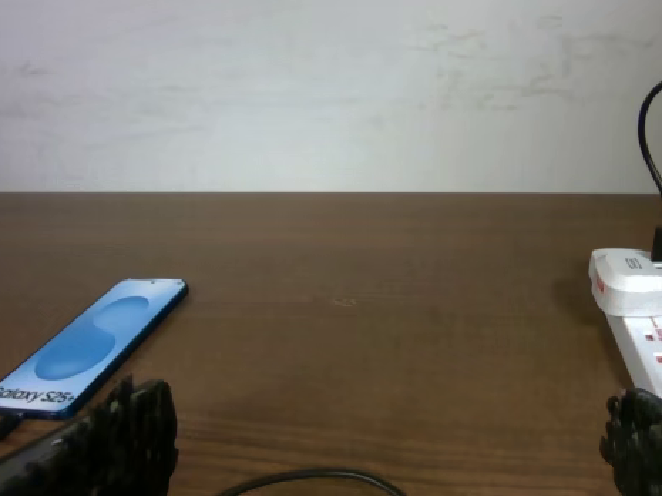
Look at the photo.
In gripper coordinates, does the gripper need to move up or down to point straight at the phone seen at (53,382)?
down

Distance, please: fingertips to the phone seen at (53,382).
approx. 13.9 inches

